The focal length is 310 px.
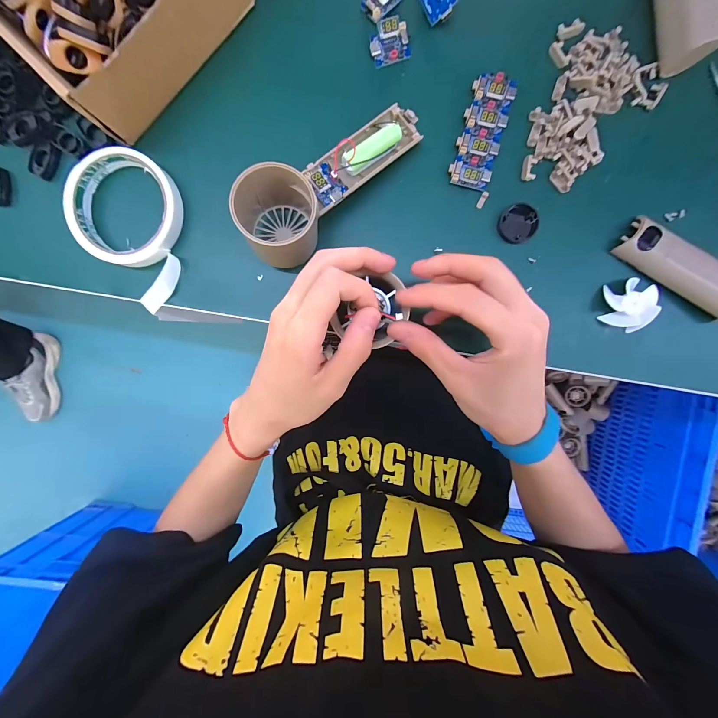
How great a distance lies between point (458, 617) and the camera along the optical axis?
7.93 inches

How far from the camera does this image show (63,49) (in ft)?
0.769

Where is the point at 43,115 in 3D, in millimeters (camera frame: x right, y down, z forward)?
(-264, -204, 260)

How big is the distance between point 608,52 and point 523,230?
0.140m

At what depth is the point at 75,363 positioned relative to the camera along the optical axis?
3.485 ft

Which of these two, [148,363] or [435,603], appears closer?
[435,603]

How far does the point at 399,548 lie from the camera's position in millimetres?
248

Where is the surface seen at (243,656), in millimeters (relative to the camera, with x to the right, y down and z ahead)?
(-67, 172, 180)

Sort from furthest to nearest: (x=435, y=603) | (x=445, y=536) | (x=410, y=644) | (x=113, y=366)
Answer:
1. (x=113, y=366)
2. (x=445, y=536)
3. (x=435, y=603)
4. (x=410, y=644)

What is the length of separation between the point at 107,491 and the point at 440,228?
1594 millimetres

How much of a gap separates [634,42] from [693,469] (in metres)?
0.788

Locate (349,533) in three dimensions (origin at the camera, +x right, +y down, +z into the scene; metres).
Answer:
(-0.008, 0.149, 0.264)

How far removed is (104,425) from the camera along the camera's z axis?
1191mm

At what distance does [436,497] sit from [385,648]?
18.6 cm

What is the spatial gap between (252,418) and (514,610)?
21.4 cm

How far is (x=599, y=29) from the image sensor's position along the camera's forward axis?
0.237 meters

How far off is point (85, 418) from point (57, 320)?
0.383 m

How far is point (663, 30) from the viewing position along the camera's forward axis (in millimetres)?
232

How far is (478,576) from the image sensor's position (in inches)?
8.64

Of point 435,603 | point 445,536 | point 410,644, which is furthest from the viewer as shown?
point 445,536

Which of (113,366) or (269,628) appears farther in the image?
(113,366)

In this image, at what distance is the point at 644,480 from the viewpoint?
28.96 inches

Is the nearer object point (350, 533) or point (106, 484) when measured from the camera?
point (350, 533)
